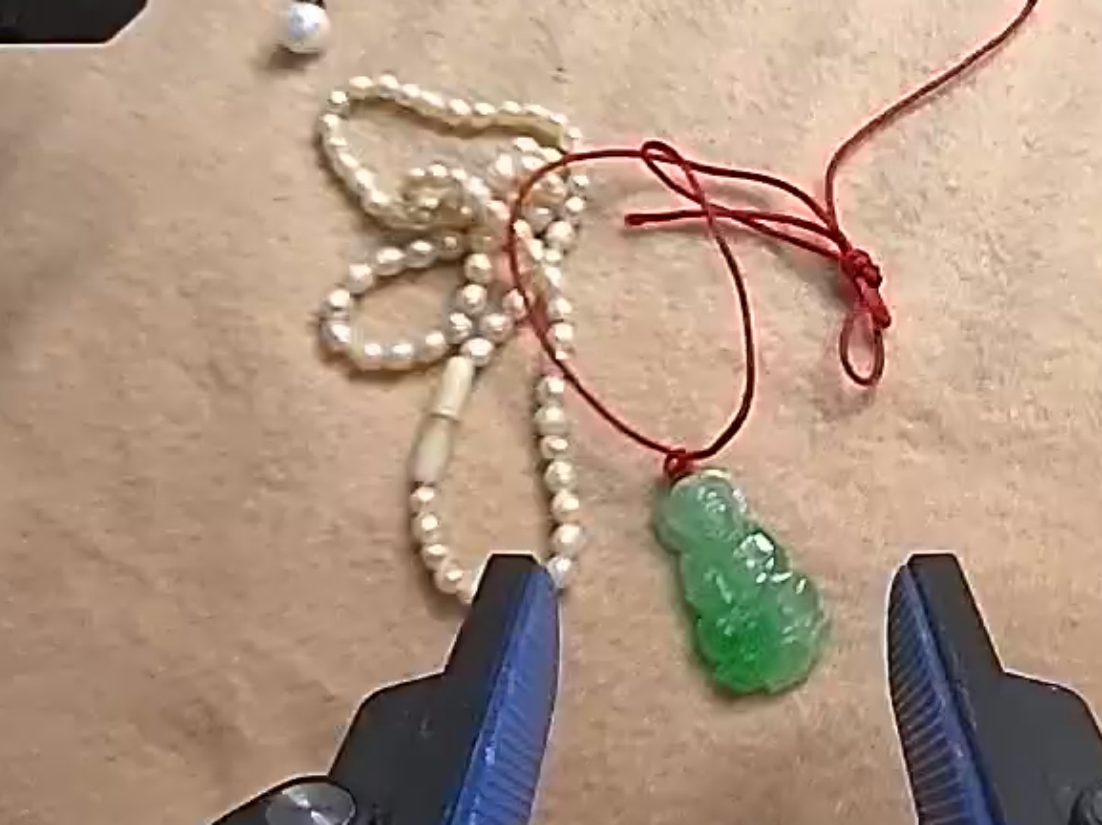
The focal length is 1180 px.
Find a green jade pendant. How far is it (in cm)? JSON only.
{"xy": [762, 621], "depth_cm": 14.7}
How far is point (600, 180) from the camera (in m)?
0.178
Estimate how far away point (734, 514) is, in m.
0.153
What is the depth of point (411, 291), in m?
0.170
